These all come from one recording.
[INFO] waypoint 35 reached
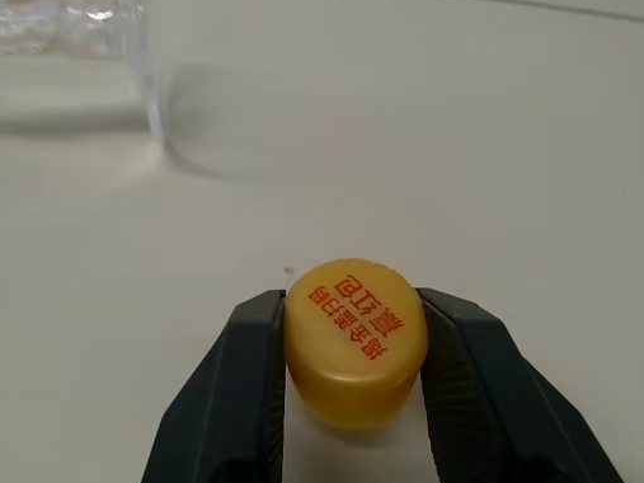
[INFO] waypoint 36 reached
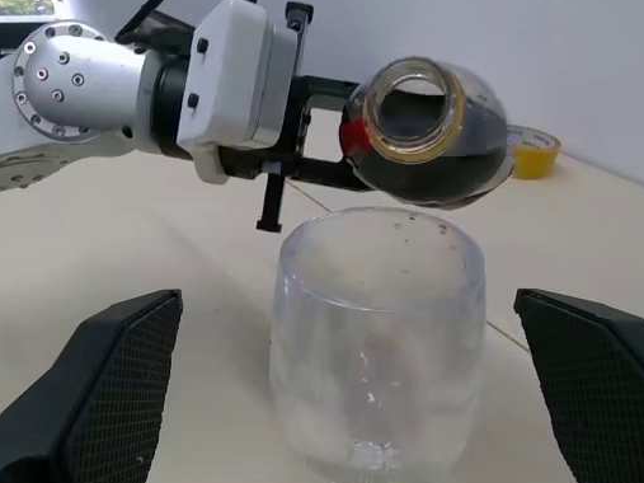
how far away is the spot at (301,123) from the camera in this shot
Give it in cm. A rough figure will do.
Approximately 23cm
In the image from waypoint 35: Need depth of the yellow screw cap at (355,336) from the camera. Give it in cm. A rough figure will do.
Approximately 8cm
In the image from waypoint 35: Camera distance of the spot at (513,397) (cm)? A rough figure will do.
Approximately 6cm
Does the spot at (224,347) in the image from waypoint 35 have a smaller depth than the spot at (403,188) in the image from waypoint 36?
Yes
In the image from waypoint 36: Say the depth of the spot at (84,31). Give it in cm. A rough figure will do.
Approximately 23cm
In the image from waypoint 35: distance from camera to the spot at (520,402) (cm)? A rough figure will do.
Approximately 6cm
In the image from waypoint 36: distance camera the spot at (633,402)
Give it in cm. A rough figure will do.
Approximately 7cm
